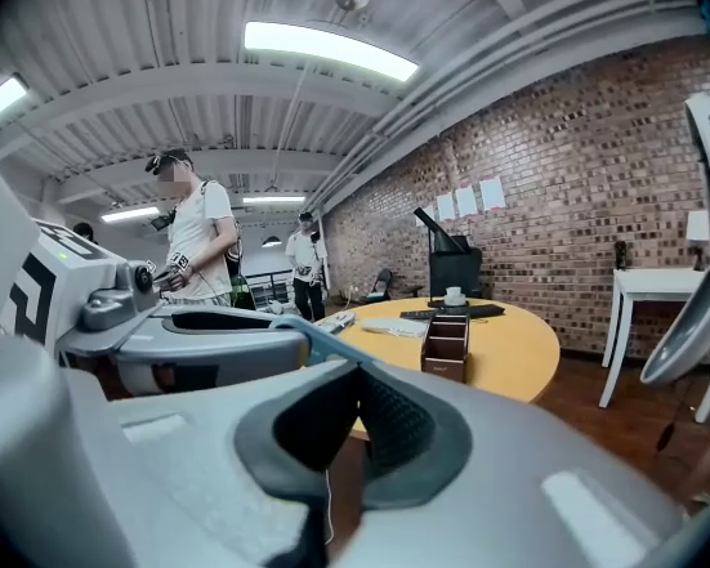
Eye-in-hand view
<question>From this vantage point, how far off is point 352,213 in centimetres? Number only.</question>
<answer>382</answer>
<question>From the camera, how far is point 255,273 in centimetres? Number only.</question>
<answer>499</answer>
<question>What's the distance from my viewpoint to point 253,129 in centimetres? Number only.</question>
<answer>206</answer>
<question>Which is further into the scene, point 360,290 or point 389,182?</question>
<answer>point 360,290</answer>
<question>Can you measure point 236,151 to point 360,290 in centimetres? Number only.</question>
<answer>345</answer>
<question>What's the distance to point 236,151 from the camera position in centimetres? Number only.</question>
<answer>240</answer>
